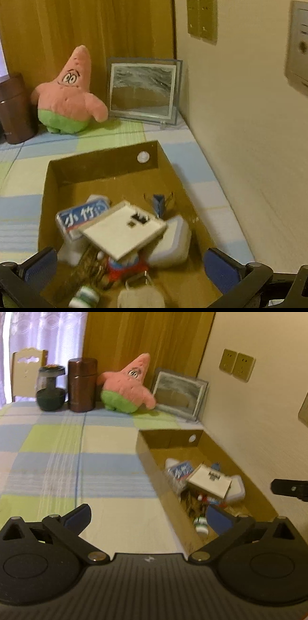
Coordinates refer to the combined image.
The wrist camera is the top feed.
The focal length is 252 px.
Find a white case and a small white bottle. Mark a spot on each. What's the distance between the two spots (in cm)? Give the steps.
White case: pixel (173, 243), depth ≈ 29.8 cm
Small white bottle: pixel (85, 301), depth ≈ 27.5 cm
Gap across the image ≈ 12.6 cm
Depth gap = 29.8 − 27.5 = 2.3 cm
Total distance = √(gap across the image² + depth gap²) = √(12.6² + 2.3²) = 12.8 cm
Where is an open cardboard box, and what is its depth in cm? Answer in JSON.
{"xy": [46, 206], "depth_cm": 37.1}
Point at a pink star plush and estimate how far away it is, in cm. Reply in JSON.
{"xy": [70, 96], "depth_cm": 58.9}
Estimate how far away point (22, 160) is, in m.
0.59
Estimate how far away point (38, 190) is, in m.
0.49
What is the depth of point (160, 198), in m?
0.39
